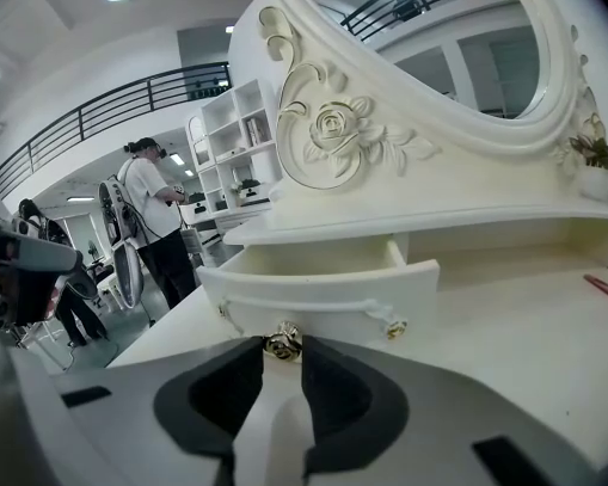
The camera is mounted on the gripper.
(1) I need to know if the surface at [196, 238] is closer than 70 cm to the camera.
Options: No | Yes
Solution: No
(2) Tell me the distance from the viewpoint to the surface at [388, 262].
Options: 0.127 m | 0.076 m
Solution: 0.127 m
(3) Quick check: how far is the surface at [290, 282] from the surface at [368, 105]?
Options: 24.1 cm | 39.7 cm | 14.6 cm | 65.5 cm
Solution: 24.1 cm
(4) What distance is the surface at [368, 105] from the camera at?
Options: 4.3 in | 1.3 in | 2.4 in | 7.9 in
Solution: 7.9 in
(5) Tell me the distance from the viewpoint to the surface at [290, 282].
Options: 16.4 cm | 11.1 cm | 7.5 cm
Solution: 11.1 cm
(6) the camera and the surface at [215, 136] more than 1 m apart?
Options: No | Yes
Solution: Yes
